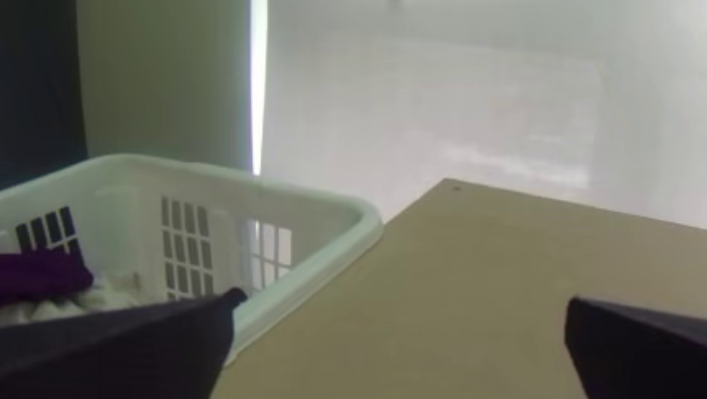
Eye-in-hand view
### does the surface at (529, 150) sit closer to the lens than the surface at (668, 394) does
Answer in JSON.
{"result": false}

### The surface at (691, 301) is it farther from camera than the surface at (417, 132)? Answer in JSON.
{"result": false}

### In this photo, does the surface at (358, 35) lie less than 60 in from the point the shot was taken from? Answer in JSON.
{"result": true}

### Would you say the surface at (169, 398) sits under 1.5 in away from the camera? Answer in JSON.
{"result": false}

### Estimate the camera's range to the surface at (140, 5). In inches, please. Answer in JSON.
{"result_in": 39.1}

